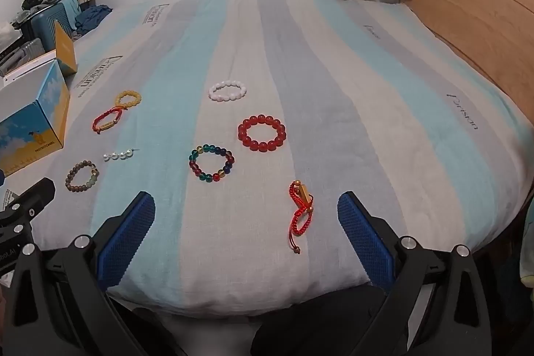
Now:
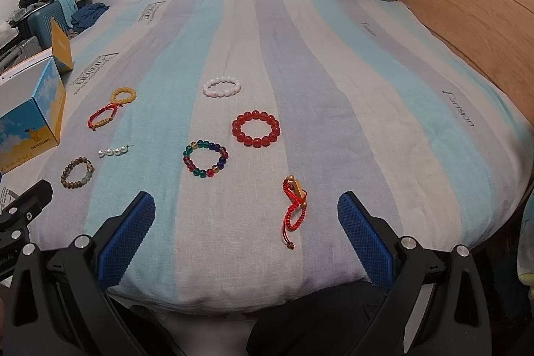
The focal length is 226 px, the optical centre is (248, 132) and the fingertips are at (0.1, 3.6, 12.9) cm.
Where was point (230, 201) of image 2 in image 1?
[236, 206]
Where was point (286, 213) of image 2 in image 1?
[293, 218]
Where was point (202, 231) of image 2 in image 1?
[209, 236]
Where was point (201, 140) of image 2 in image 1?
[207, 144]
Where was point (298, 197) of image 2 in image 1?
[304, 201]
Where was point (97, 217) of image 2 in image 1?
[102, 221]
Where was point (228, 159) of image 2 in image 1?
[234, 164]
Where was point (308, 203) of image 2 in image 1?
[314, 207]
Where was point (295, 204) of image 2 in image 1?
[301, 208]
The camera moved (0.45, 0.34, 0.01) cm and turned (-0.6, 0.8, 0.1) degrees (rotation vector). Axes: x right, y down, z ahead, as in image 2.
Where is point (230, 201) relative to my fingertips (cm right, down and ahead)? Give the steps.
Match in image 1: (236, 206)
Lens distortion: small
Corrected for the turn = (236, 206) rotated by (0.6, -0.8, -0.1) degrees = (233, 203)
Disparity in x = 233 − 230 = 3 px, too small to triangulate
Estimated depth ≈ 27.4 cm
Right of the camera ≈ -2.3 cm
Down from the camera ≈ 8.7 cm
From the fingertips = (right, down, depth) − fingertips = (-2.3, 8.7, 27.4) − (0.1, 3.6, 12.9) = (-2.4, 5.1, 14.5) cm
Between the fingers? no
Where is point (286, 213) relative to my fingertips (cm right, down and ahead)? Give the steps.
Match in image 1: (293, 218)
Lens distortion: small
Corrected for the turn = (293, 218) rotated by (0.6, -0.8, -0.1) degrees = (290, 215)
Disparity in x = 290 − 286 = 4 px, too small to triangulate
Estimated depth ≈ 24.2 cm
Right of the camera ≈ 4.3 cm
Down from the camera ≈ 9.2 cm
From the fingertips = (right, down, depth) − fingertips = (4.3, 9.2, 24.2) − (0.1, 3.6, 12.9) = (4.2, 5.6, 11.3) cm
Between the fingers? no
